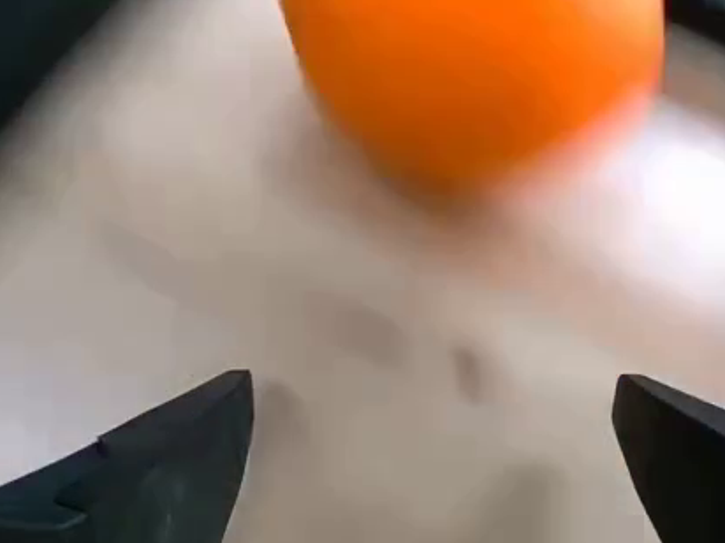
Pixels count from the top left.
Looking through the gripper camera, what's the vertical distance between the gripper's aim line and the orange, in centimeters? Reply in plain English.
Just 5.9 cm up.
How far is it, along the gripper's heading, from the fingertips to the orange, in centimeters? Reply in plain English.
Looks like 0.7 cm.
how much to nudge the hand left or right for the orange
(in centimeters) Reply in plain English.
It comes to 0.3 cm to the left.
